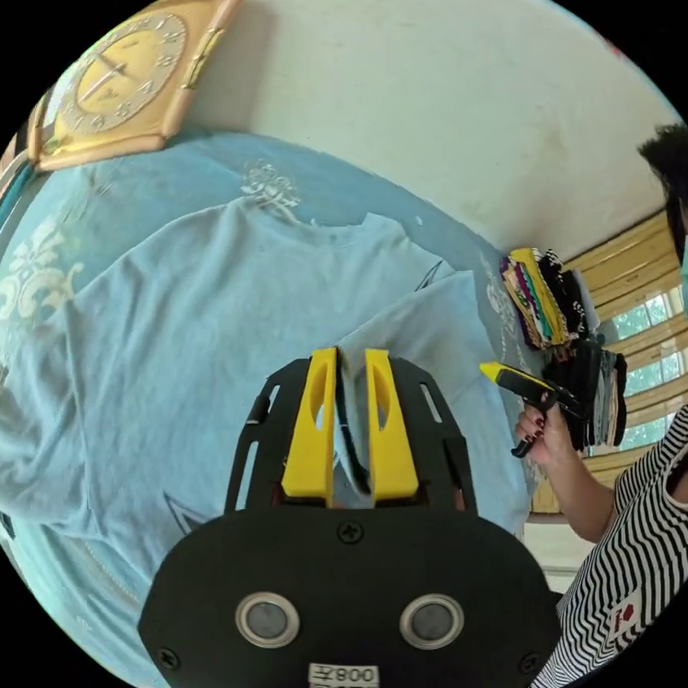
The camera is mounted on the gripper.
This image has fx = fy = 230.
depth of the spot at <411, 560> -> around 36mm
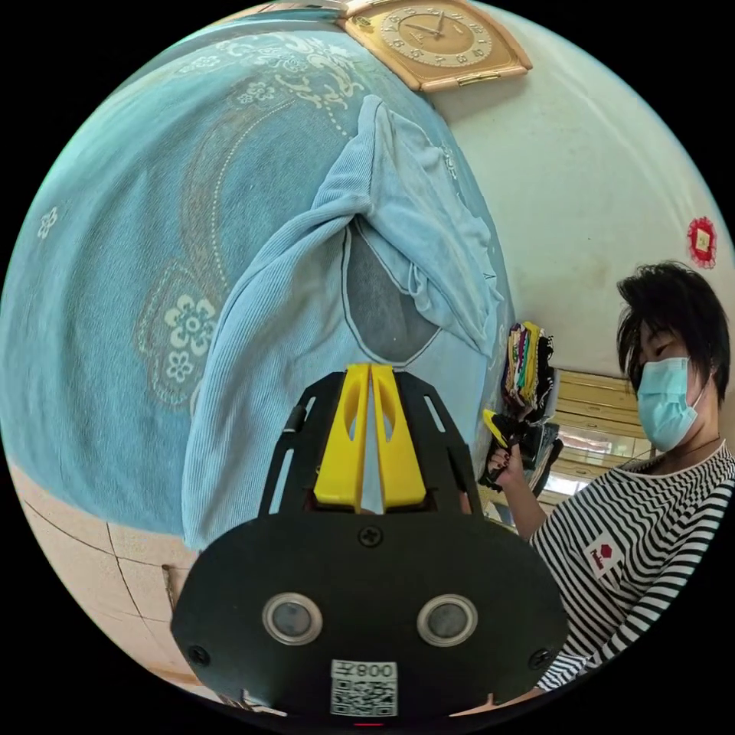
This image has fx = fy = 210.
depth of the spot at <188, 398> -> around 134mm
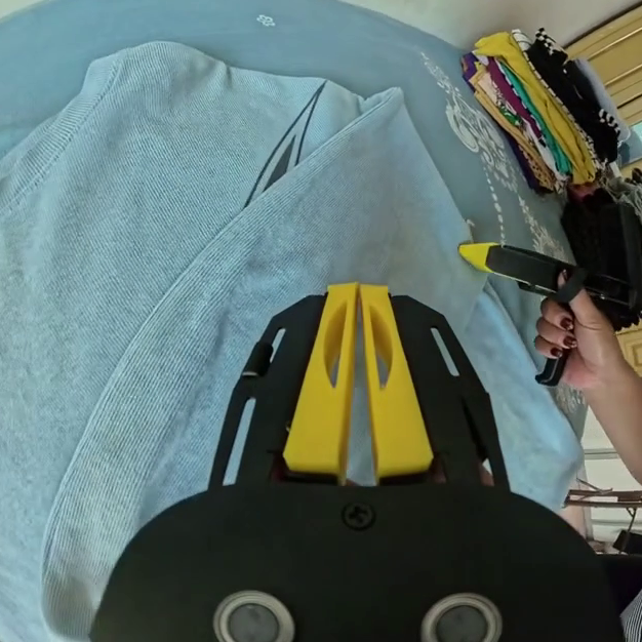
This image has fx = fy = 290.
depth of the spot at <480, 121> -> around 453mm
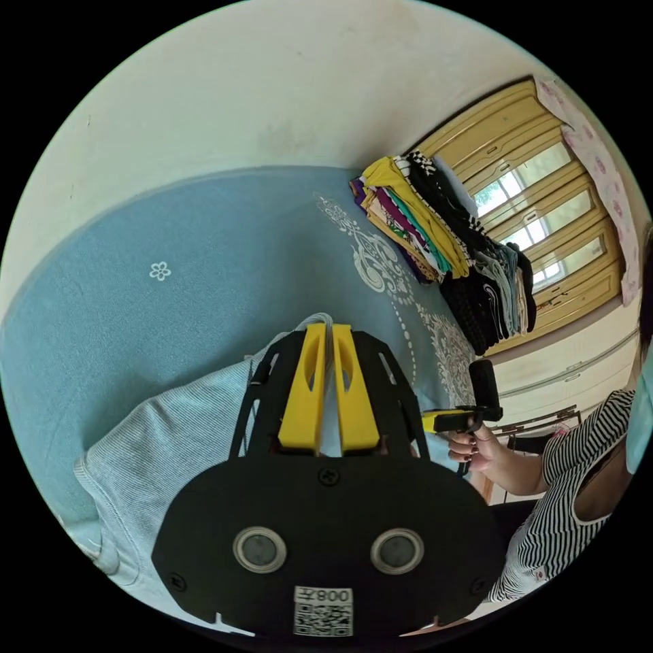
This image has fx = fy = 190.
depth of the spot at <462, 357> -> around 611mm
